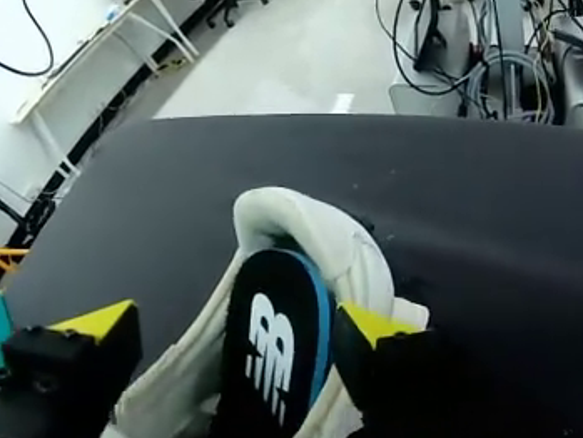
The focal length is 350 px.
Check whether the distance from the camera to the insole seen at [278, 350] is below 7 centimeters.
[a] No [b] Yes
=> a
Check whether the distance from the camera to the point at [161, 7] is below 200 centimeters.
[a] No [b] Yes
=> a
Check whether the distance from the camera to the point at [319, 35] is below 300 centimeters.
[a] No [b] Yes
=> b
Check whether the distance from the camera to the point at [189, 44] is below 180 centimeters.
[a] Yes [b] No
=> b
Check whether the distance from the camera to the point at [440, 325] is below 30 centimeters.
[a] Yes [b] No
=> a
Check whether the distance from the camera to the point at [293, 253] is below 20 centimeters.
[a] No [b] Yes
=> b
